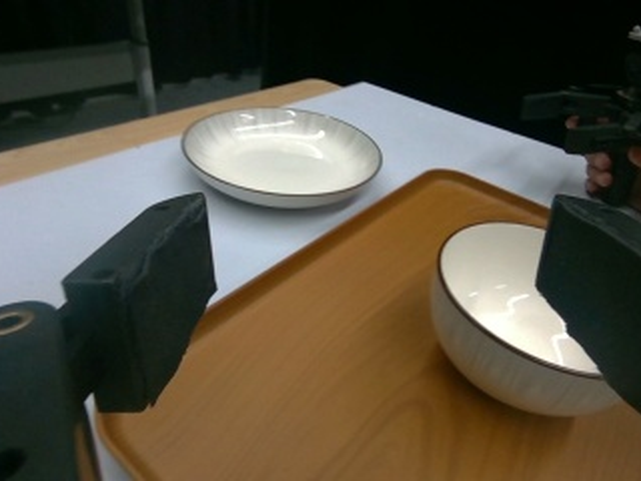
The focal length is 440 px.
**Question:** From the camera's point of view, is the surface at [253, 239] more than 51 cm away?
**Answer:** no

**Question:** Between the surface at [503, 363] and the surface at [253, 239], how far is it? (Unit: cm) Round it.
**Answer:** 21 cm

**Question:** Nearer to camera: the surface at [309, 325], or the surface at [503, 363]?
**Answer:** the surface at [503, 363]

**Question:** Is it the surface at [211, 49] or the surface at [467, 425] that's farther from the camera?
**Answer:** the surface at [211, 49]

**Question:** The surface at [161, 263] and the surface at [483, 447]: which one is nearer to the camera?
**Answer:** the surface at [161, 263]

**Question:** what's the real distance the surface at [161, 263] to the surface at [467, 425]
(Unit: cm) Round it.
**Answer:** 20 cm

